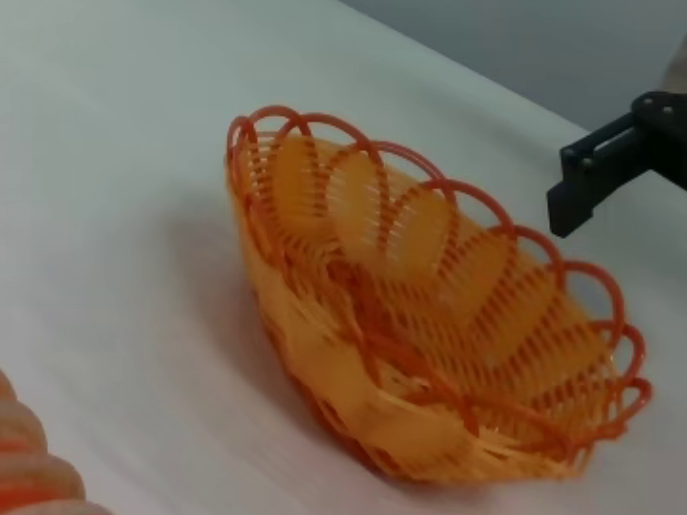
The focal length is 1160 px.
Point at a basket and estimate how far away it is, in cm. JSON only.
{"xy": [432, 334], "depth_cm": 40.2}
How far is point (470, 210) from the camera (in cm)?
57.4
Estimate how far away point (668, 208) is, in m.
0.724
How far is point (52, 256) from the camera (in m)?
0.376
